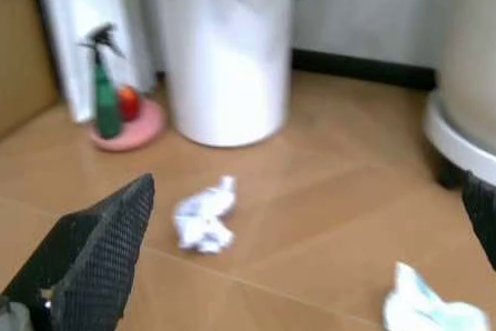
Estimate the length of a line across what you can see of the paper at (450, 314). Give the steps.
Actual span ≈ 16.7 cm
Edge pixels: (388, 295), (488, 326)
Apparent span = √((488 − 388)² + (326 − 295)²) = 105 px
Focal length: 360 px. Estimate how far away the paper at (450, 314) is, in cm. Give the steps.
Distance = focal length × actual span / apparent span = 360 × 16.7 / 105 = 57.3 cm
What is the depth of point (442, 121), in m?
0.847
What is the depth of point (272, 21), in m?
0.883
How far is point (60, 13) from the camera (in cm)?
95.2
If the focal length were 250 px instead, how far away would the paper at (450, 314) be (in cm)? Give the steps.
Distance = focal length × actual span / apparent span = 250 × 16.7 / 105 = 39.8 cm
